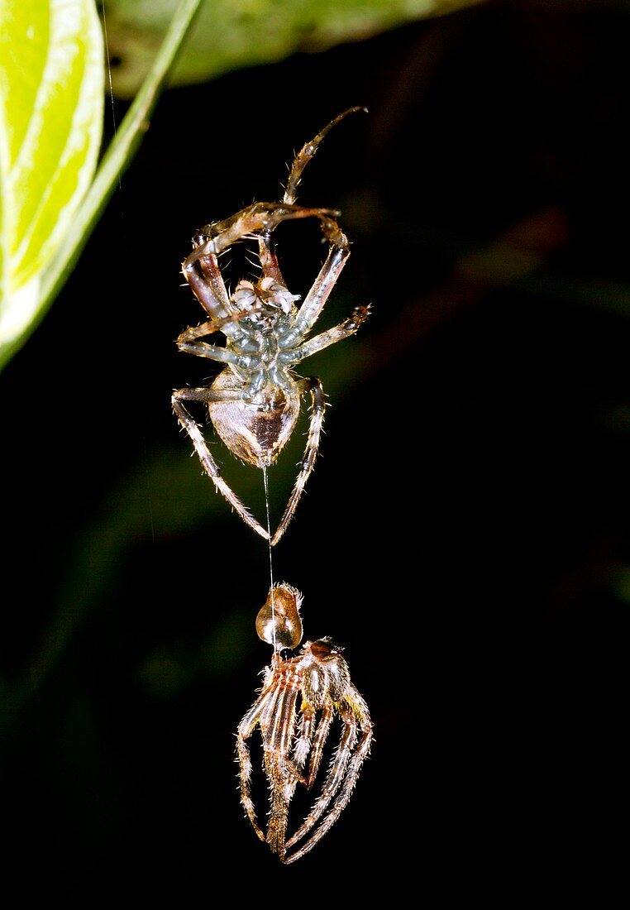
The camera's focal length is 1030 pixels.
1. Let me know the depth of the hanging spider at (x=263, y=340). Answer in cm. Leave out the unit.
8.8
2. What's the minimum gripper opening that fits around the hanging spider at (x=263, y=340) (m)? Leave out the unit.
0.014
